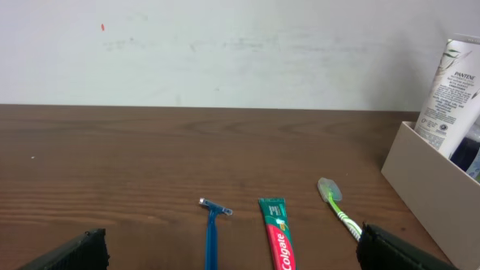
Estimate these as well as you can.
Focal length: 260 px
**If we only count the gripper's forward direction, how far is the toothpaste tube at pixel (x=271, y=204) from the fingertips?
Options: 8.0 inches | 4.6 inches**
8.0 inches

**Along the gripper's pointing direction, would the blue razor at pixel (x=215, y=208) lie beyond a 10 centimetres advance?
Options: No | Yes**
Yes

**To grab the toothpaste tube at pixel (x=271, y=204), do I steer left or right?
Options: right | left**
right

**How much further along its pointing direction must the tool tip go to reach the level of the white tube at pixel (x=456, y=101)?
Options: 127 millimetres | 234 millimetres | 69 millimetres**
234 millimetres

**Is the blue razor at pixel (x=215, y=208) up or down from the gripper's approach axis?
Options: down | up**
down

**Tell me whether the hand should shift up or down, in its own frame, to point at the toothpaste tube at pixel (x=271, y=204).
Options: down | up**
down

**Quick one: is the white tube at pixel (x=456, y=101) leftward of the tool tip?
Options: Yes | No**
No

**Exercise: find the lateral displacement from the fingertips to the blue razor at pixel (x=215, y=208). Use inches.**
0.6 inches left

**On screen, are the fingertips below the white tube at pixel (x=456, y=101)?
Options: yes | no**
yes

